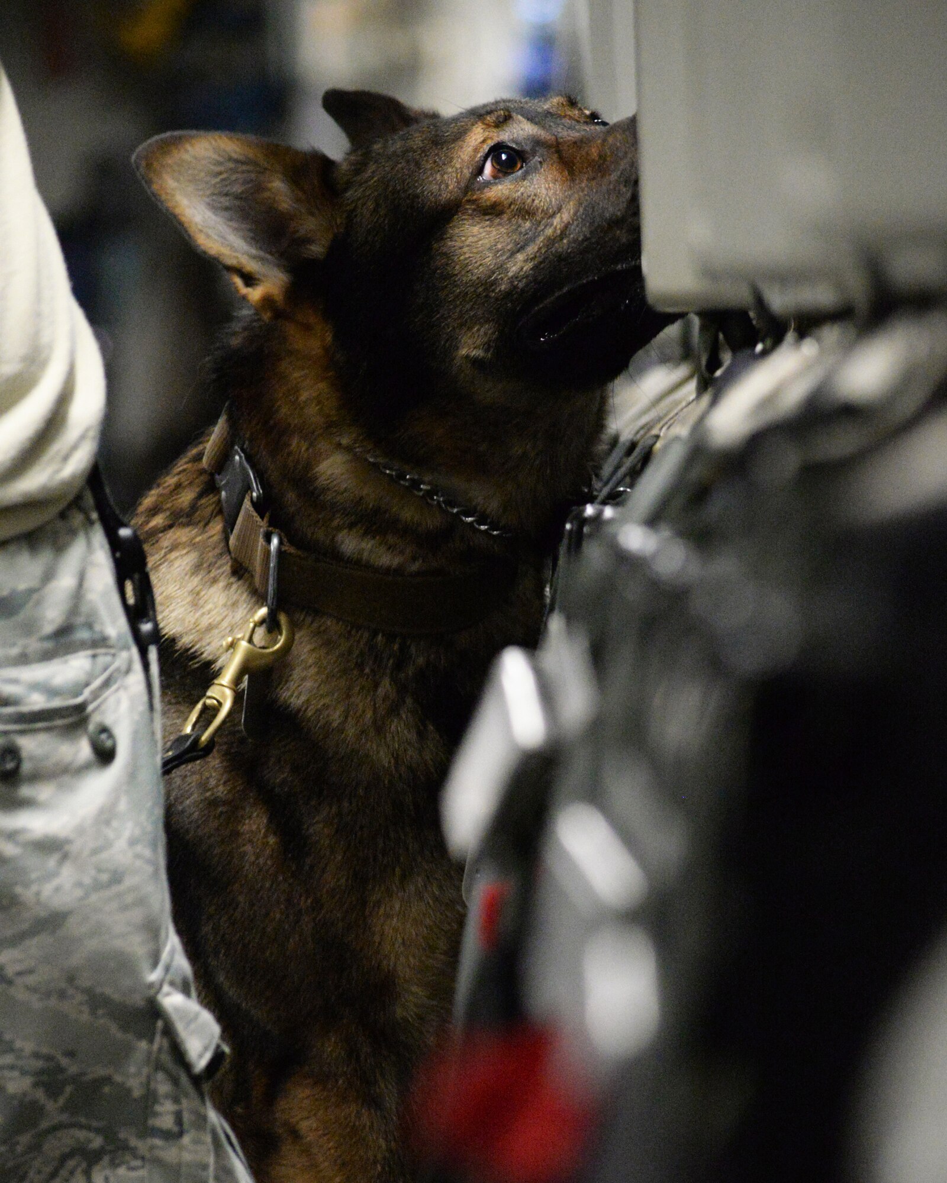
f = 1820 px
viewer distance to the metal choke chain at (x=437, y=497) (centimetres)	110
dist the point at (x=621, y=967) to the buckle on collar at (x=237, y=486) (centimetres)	54
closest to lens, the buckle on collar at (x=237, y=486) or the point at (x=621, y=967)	point at (x=621, y=967)
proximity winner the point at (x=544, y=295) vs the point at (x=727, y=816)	point at (x=727, y=816)
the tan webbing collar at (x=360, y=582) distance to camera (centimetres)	106
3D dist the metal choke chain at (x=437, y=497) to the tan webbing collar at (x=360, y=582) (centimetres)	8
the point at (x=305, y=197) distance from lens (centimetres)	115
